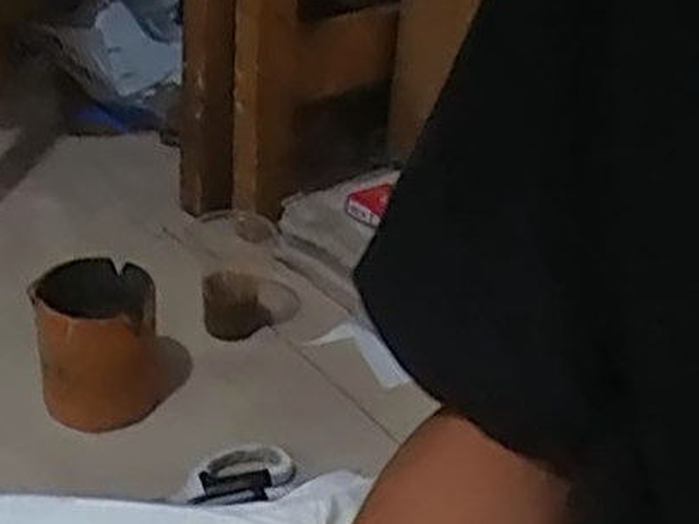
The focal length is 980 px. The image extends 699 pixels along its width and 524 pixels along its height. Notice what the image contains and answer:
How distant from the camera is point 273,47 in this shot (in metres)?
0.871

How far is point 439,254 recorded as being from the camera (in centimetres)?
38.1

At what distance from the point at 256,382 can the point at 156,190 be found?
0.352 metres

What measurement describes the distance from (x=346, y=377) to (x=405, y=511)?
42.3cm

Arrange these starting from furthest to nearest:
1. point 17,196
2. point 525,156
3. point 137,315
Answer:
point 17,196 → point 137,315 → point 525,156

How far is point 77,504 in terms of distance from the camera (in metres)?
0.399

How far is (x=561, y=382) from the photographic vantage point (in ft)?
1.230

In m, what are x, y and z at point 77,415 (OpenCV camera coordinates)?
(-0.185, 0.104, 0.658)

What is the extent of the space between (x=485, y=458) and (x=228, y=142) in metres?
0.592

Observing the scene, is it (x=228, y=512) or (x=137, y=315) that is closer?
(x=228, y=512)

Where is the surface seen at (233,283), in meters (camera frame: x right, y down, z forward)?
(-0.094, 0.017, 0.795)

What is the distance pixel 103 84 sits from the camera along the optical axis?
1202 millimetres

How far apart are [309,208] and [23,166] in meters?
0.365

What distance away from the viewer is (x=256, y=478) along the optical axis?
2.120 feet

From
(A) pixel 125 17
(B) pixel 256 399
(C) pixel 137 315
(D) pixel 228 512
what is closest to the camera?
(D) pixel 228 512

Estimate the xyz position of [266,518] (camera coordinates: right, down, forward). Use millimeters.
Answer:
(-35, 109, 411)

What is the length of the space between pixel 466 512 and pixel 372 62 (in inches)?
28.13

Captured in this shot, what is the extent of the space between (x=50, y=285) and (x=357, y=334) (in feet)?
0.824

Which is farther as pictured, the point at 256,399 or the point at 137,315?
the point at 256,399

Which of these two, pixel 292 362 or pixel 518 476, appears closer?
pixel 518 476

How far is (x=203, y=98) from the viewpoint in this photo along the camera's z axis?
906 millimetres

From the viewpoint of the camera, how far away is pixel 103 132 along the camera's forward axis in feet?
3.596

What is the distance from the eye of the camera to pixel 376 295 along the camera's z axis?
0.409 meters
